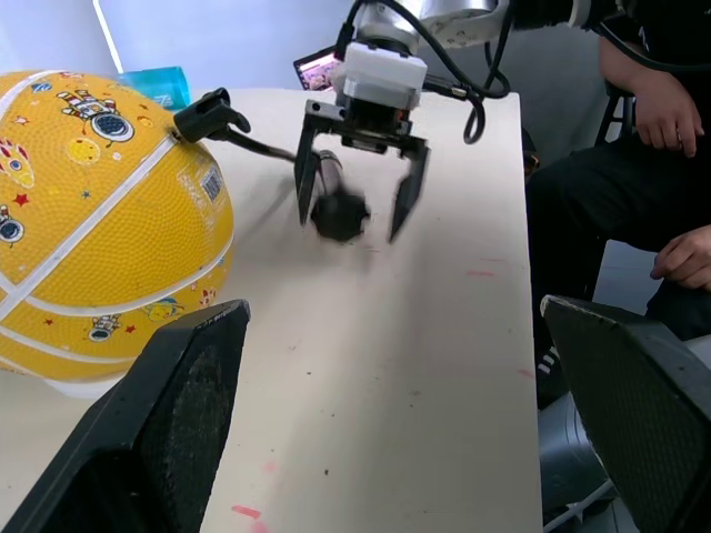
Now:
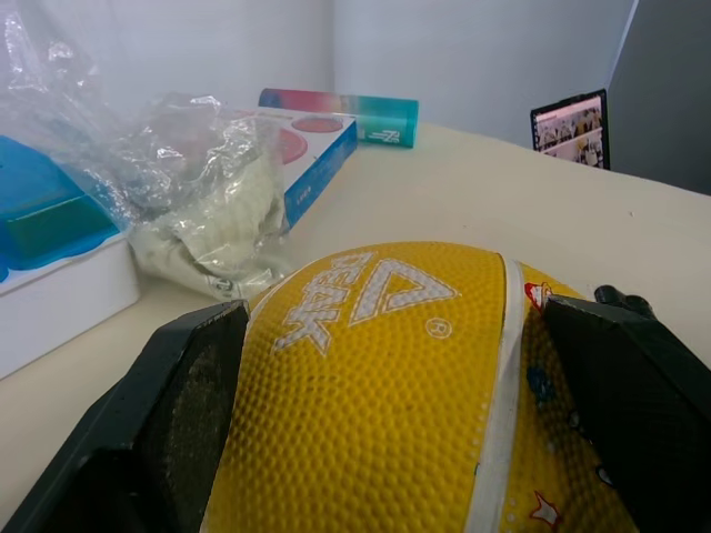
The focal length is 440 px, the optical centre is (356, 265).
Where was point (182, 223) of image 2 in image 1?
out of view
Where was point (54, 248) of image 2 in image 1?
out of view
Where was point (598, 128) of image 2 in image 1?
hidden
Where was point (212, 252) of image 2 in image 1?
out of view
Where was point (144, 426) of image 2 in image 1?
on the gripper
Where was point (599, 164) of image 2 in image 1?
hidden
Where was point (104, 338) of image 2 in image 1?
out of view
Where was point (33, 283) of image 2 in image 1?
out of view
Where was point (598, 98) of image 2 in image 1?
hidden
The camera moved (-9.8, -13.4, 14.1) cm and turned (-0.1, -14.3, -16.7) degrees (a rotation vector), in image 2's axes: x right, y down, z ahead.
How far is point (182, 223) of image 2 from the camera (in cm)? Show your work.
Match in image 1: out of view, so can't triangulate
Depth by eye ≈ 30.4 cm
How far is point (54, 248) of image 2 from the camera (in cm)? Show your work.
Match in image 1: out of view, so can't triangulate
Depth by eye ≈ 28.4 cm
